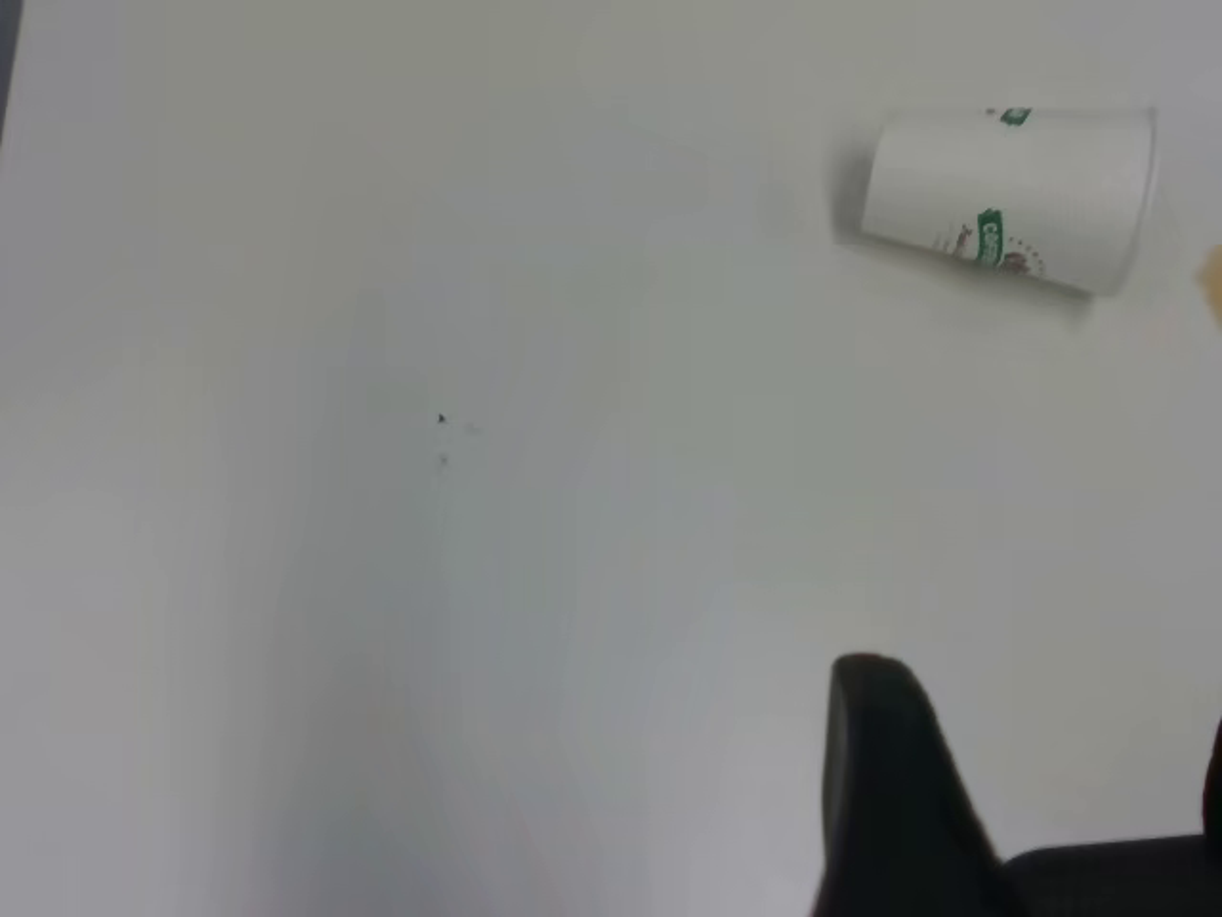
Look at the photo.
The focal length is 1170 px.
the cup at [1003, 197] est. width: 70 millimeters.
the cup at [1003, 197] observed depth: 517 millimeters.
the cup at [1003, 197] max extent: 120 millimeters.
